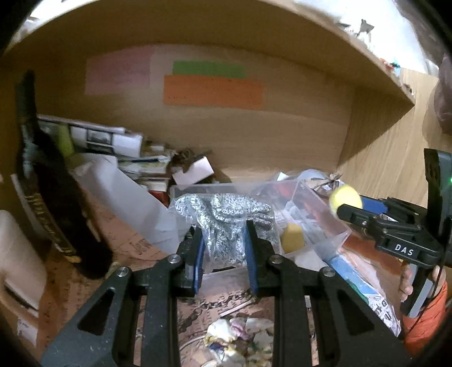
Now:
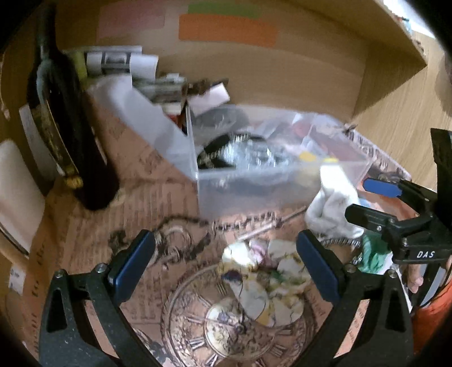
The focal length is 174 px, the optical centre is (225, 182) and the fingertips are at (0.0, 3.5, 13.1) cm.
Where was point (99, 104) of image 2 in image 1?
[88, 189]
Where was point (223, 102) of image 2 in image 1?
[207, 175]
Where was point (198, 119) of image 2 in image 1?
[183, 192]
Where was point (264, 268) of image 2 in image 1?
[243, 339]
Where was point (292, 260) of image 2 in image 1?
[265, 334]
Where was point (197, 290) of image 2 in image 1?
[188, 355]
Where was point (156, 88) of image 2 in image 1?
[141, 168]
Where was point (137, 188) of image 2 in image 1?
[129, 263]
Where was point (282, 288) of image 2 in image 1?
[256, 355]
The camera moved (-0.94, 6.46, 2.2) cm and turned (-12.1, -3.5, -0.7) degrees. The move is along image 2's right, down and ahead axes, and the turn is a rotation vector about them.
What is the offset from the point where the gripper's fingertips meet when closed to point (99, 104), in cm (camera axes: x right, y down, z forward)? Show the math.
In image 1: (88, 189)
Lens distortion: too large to triangulate
Estimated depth ~ 15.0 cm
Right of the camera ~ -14.9 cm
Down from the camera ~ -9.3 cm
Offset = (right, down, depth) - fingertips = (-14.9, -9.3, 15.0) - (0.0, 3.5, 13.1) = (-14.9, -12.8, 1.9) cm
Between the fingers? no
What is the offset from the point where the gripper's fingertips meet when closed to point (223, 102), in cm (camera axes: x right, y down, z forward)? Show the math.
In image 1: (207, 175)
Lens distortion: too large to triangulate
Estimated depth ~ 29.0 cm
Right of the camera ~ -0.4 cm
Down from the camera ~ -14.5 cm
Offset = (right, down, depth) - fingertips = (-0.4, -14.5, 29.0) - (0.0, 3.5, 13.1) = (-0.4, -18.0, 15.9) cm
Between the fingers? no
